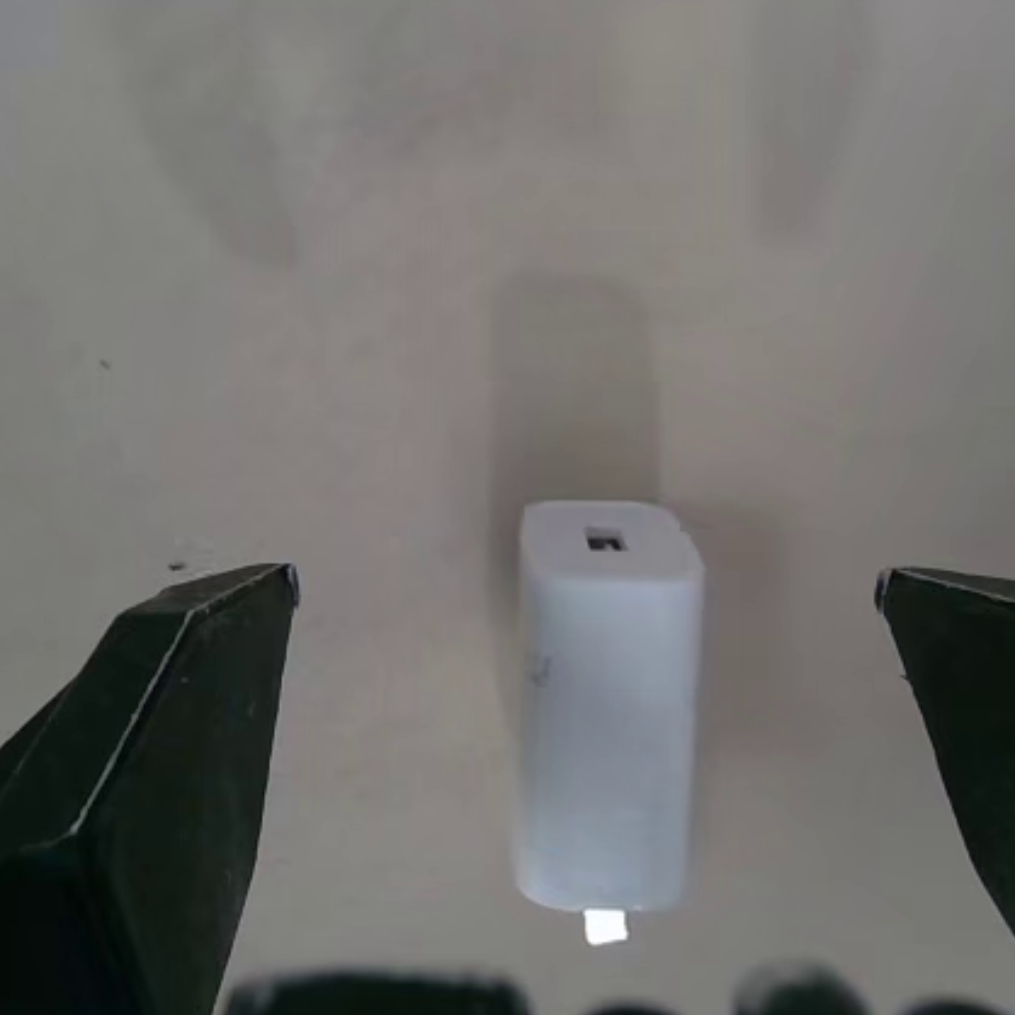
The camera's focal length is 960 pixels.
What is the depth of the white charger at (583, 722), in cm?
13.2
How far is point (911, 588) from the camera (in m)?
0.099
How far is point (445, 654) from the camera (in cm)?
16.8
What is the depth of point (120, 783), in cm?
6.2
